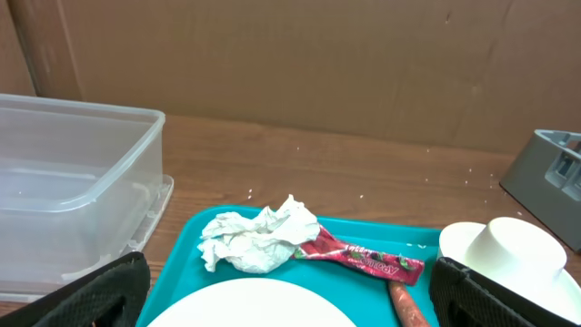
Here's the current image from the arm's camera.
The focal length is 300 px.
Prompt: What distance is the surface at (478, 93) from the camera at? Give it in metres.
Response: Approx. 0.573 metres

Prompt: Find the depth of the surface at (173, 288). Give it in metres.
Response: Approx. 0.264 metres

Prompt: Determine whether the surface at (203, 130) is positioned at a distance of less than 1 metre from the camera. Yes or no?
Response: Yes

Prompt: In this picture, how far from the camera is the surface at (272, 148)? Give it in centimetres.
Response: Approx. 52.8 centimetres

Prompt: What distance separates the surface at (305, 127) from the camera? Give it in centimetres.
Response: Approx. 62.2 centimetres

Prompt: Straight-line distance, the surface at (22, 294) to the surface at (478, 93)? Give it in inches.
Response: Approx. 28.3 inches

